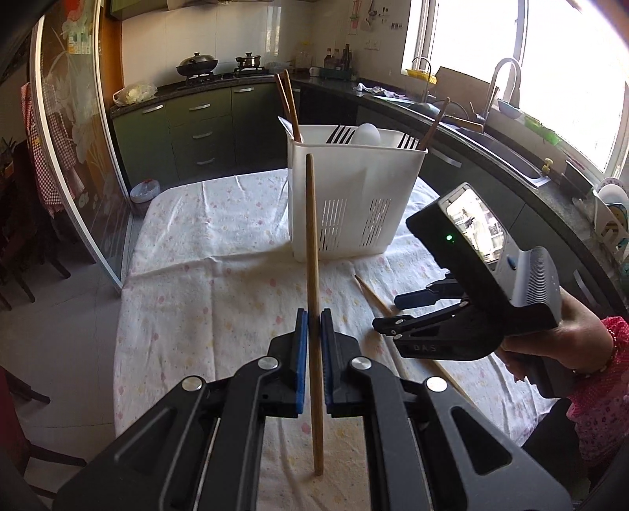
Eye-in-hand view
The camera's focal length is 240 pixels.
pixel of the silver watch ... not in view
depth reading for pixel (274, 122) ... 1.657 m
depth to pixel (153, 354) ... 0.204 m
white utensil caddy (x, y) ... (354, 201)
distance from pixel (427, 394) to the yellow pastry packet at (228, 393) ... no yellow pastry packet visible
sink position in the image ... (491, 142)
